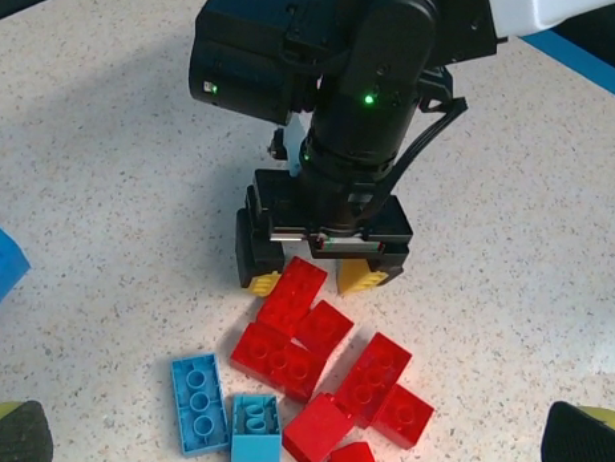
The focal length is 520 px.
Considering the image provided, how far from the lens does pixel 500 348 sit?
0.426 meters

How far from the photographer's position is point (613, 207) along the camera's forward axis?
532 millimetres

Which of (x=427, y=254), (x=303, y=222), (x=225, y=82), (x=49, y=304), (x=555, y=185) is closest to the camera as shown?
(x=225, y=82)

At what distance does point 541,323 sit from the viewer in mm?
445

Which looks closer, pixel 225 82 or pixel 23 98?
pixel 225 82

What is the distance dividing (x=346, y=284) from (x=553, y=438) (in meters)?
0.326

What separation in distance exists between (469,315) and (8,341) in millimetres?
363

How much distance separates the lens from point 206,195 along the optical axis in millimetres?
465

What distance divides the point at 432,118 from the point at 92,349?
406mm

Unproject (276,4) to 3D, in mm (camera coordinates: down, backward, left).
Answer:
(-117, -269, 16)

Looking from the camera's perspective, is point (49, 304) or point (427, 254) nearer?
point (49, 304)

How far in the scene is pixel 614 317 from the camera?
18.10 inches

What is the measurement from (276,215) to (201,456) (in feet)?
0.564

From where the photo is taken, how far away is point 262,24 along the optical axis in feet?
0.854

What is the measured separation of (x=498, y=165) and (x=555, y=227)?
0.279 feet

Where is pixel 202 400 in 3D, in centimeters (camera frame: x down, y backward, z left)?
(11.7, -35.2, 7.3)

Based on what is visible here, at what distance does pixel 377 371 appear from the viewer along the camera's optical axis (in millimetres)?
377

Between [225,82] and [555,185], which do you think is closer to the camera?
[225,82]

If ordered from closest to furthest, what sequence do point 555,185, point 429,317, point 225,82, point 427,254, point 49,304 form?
1. point 225,82
2. point 49,304
3. point 429,317
4. point 427,254
5. point 555,185

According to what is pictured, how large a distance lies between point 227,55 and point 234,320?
20.9 cm

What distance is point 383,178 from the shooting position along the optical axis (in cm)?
31.1

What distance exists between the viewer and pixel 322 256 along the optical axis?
346 mm

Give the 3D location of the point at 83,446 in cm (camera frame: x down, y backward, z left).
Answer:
(14.5, -33.7, 15.1)
